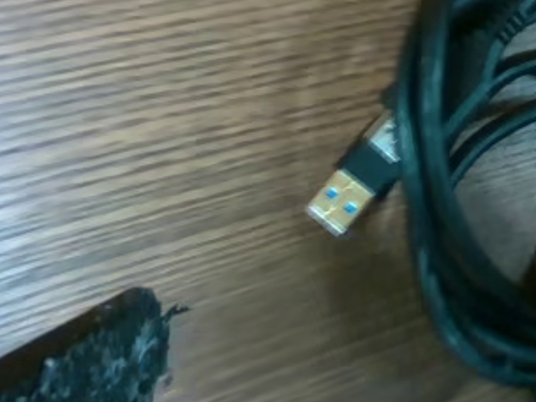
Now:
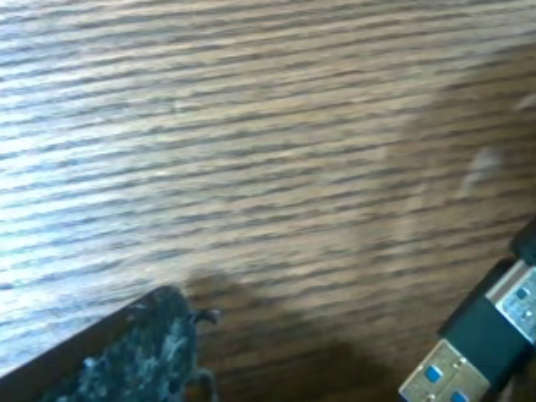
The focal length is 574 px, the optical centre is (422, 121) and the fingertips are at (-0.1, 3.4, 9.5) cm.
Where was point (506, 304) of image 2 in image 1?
[378, 138]
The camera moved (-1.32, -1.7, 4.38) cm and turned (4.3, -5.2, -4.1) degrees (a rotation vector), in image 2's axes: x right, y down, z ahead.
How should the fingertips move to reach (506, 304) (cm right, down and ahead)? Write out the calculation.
Same point in image 1: (378, 138)
Lens distortion: small
Corrected for the turn = (378, 138) rotated by (-4.3, 5.2, 4.1) degrees = (427, 180)
Parallax in y = 180 - 304 = -124 px
Pixels from centre = 180 - 121 = 59 px
Depth = (focal length * move down - pixels from centre * move ahead) / parallax = (574 * (-1.7) - 59 * 4.38) / (-124) = (-975.8 - 258.42) / (-124) = -1234.22 / (-124) = 10.0 cm
Right of the camera = (x - centre x) * depth / focal length = (506 - 422) * 10.0 / 574 = 1.5 cm
Down from the camera = (y - centre y) * depth / focal length = (304 - 121) * 10.0 / 574 = 3.2 cm
Offset = (right, down, depth) - fingertips = (1.5, 3.2, 10.0) - (-0.1, 3.4, 9.5) = (1.6, -0.2, 0.5) cm
Would the fingertips close on that exact spot? yes
